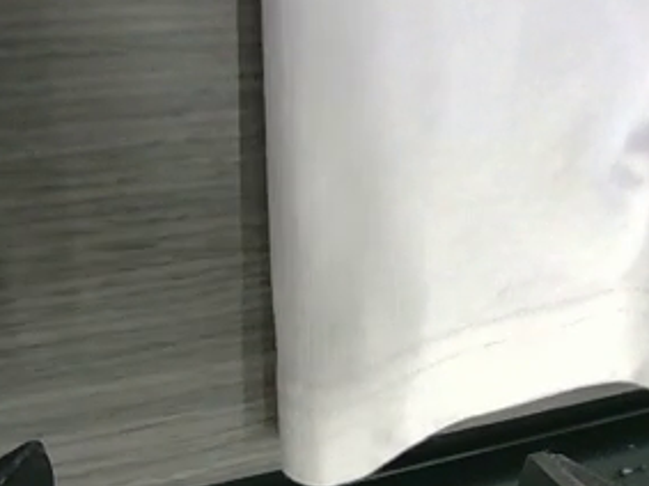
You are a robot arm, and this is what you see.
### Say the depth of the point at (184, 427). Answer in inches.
7.2 inches

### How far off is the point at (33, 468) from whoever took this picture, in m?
0.140 meters

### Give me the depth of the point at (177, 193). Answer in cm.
16.2 centimeters

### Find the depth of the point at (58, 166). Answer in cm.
15.1 centimeters

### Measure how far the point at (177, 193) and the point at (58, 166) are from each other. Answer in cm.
2.1 centimeters

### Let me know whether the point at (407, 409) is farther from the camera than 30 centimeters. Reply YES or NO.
NO

